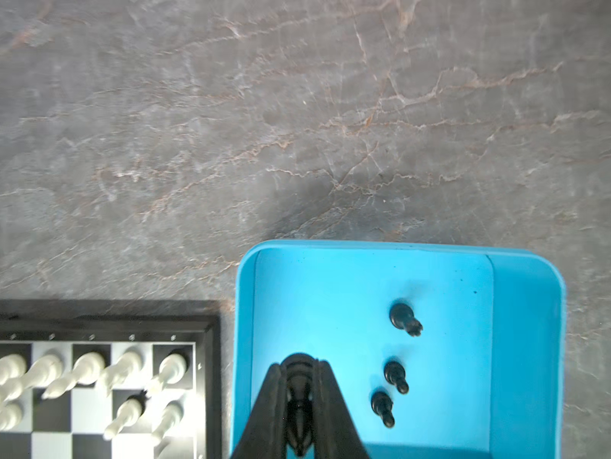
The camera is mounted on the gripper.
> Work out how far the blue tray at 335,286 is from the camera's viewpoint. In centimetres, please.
About 20.0 centimeters.
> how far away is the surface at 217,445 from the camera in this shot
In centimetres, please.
About 19.5 centimeters.
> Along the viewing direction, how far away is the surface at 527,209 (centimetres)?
About 20.1 centimeters.
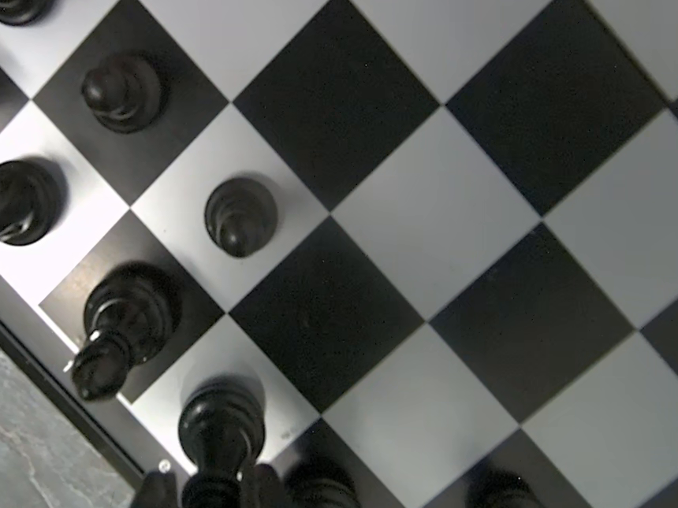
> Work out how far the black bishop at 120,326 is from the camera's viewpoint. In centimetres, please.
About 10.1 centimeters.
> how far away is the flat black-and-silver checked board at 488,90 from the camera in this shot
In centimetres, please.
About 11.9 centimeters.
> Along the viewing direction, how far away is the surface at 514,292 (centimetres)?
About 13.0 centimeters.
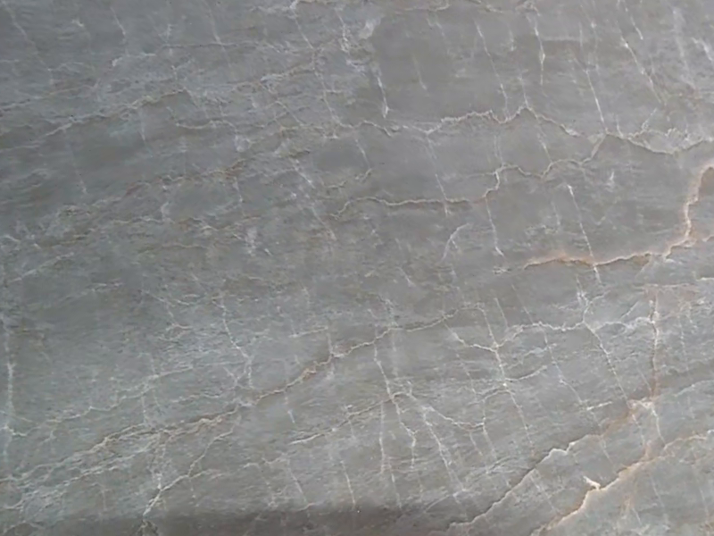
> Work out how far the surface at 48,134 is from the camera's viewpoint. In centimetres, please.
About 28.3 centimeters.
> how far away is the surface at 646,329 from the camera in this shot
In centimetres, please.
About 23.7 centimeters.
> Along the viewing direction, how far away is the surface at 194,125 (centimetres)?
About 28.0 centimeters.
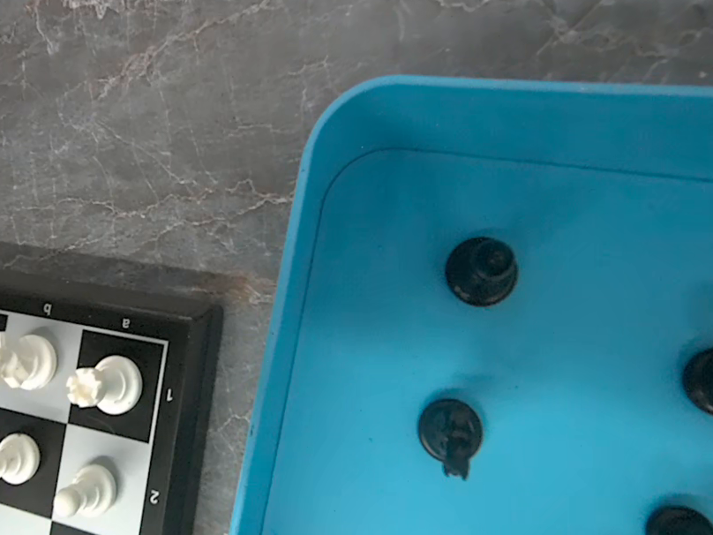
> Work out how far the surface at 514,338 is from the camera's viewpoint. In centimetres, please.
About 19.9 centimeters.
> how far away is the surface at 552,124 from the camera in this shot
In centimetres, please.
About 17.3 centimeters.
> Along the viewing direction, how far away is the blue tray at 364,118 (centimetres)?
About 17.1 centimeters.
